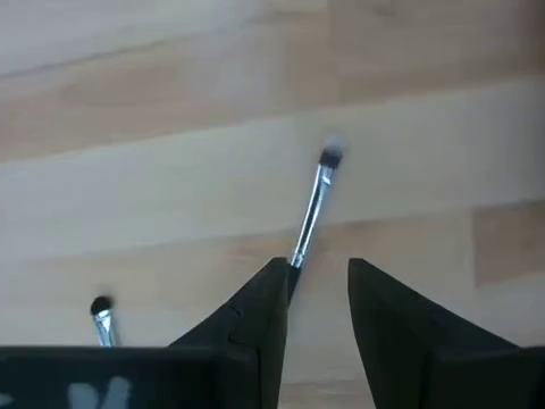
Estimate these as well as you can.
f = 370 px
Q: Any idea how far the spot at (243, 232) is from the thin brush near (313, 210)?
(A) 15 mm
(B) 31 mm
(C) 4 mm
(D) 7 mm
A: (B)
Q: How far into the scene is the thin brush near (313, 210), counting from the camera?
(A) 100 mm
(B) 320 mm
(C) 217 mm
(D) 147 mm
A: (D)
Q: Tell me the distance between the camera and the spot at (243, 232).
(A) 342 mm
(B) 229 mm
(C) 103 mm
(D) 154 mm
A: (D)
Q: From where this photo was taken, how far away is the spot at (3, 136)?
(A) 162 mm
(B) 90 mm
(C) 291 mm
A: (A)
Q: Is the distance from the camera to the spot at (447, 155) greater than the distance to the spot at (72, 188)?
(A) No
(B) Yes
A: (A)
